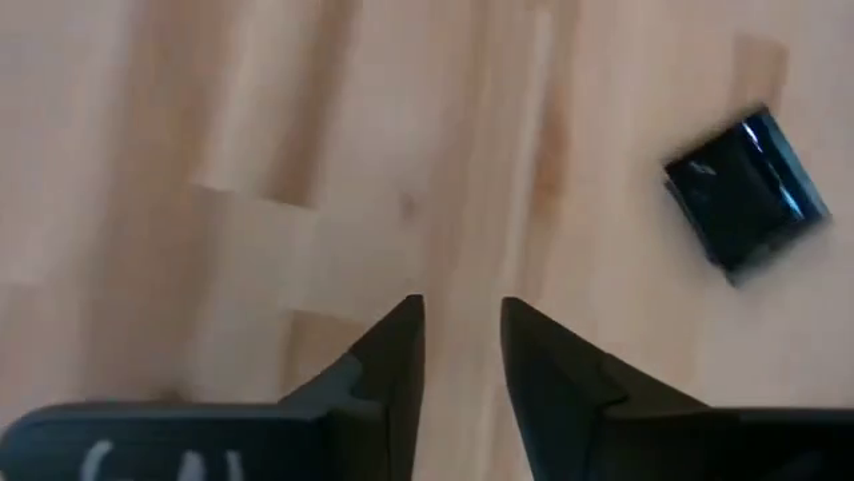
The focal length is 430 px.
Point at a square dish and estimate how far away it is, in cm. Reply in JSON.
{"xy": [745, 190], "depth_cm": 19.8}
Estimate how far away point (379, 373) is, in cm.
6.5
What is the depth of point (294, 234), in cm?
17.3
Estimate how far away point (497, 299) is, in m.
0.184
